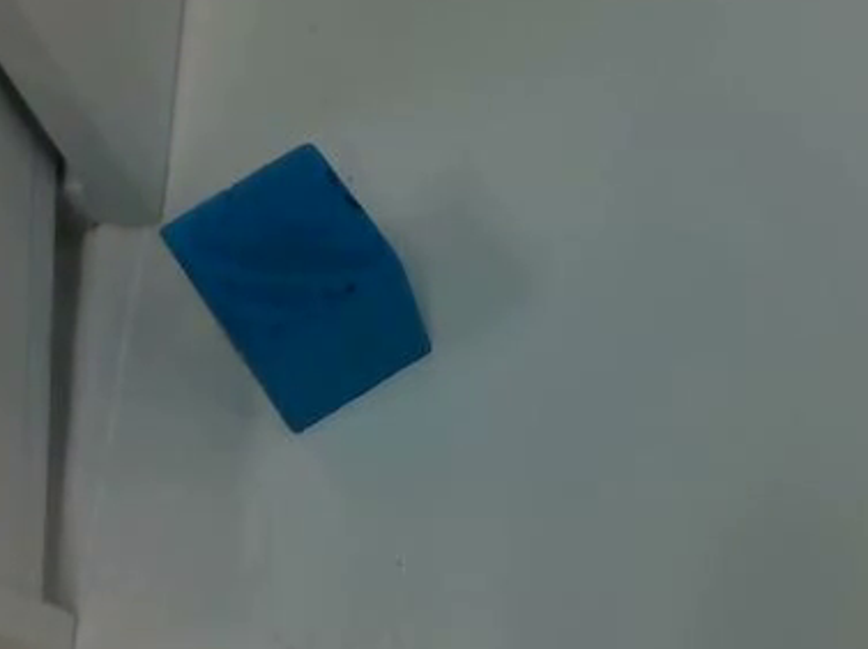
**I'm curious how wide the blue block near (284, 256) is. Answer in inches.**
approximately 1.9 in

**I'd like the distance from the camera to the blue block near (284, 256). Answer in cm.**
approximately 38.0 cm

